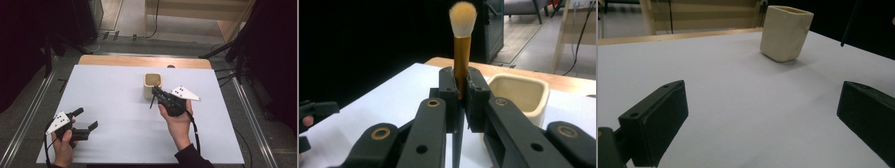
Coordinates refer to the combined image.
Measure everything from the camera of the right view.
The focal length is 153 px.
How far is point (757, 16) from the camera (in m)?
1.936
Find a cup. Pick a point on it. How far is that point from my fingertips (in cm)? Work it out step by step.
Where the fingertips would meet: at (760, 86), depth ~ 11.2 cm
Cup: at (786, 33), depth ~ 31.0 cm
Forward = object depth - fingertip depth = 31.0 - 11.2 = 19.8 cm
Right of the fingertips ~ 7.1 cm
Down from the fingertips ~ -10.6 cm
Total distance = sqrt(forward**2 + right**2 + down**2) = sqrt(19.8**2 + 7.1**2 + (-10.6)**2) = 23.6 cm
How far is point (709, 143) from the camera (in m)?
0.164
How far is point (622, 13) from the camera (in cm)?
274.1
